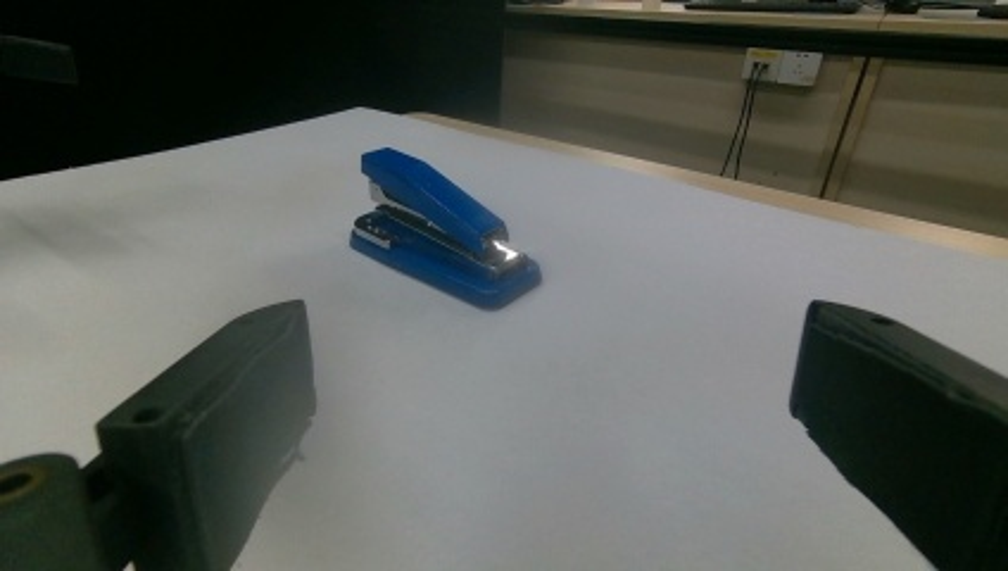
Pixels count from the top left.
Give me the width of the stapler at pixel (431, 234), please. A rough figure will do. 6 centimetres
